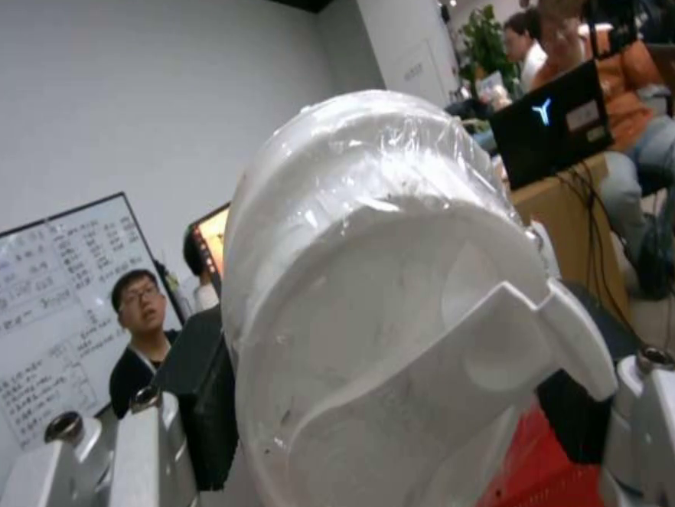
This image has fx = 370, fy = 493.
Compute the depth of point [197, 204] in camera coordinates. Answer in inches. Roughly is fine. About 128in.
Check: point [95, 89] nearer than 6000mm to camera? Yes.
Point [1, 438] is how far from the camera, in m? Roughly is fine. About 1.78m.
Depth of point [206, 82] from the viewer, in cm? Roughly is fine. About 379cm.
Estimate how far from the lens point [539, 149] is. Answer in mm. About 1226mm.
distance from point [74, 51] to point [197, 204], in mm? About 1183mm.
